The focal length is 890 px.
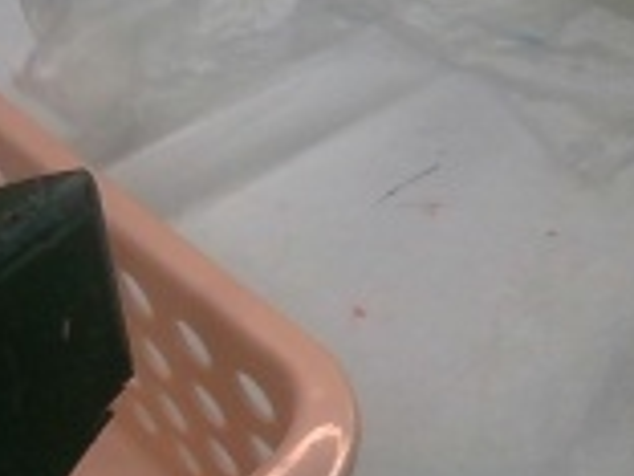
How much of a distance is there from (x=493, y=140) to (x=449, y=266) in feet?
0.184

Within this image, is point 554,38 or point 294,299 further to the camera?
point 554,38

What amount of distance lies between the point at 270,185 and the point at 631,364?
0.121 metres

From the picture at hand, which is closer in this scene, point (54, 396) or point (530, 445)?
point (54, 396)

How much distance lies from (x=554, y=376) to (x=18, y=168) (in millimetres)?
126

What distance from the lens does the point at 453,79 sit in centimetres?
30.3

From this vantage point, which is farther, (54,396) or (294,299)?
(294,299)

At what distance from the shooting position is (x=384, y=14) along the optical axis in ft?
1.096

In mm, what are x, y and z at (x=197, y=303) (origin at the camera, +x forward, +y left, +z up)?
(135, 16, -10)

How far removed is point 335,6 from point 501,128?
0.094 m

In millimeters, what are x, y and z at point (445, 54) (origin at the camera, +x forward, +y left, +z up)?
(313, -46, 65)

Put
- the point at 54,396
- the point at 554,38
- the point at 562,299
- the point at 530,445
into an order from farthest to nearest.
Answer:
1. the point at 554,38
2. the point at 562,299
3. the point at 530,445
4. the point at 54,396

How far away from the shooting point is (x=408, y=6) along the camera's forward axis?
337 millimetres

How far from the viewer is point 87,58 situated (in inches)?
13.03

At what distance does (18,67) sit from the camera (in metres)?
0.331

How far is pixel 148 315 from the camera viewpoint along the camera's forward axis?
15.5 centimetres

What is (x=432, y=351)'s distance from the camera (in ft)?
0.730

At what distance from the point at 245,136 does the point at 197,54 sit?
0.164ft

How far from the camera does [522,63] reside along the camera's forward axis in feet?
0.996

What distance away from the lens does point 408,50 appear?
12.46 inches

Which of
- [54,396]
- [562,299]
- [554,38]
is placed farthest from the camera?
[554,38]

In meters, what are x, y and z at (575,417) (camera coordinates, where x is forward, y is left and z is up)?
(0.203, -0.061, -0.043)

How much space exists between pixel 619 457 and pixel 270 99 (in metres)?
0.168
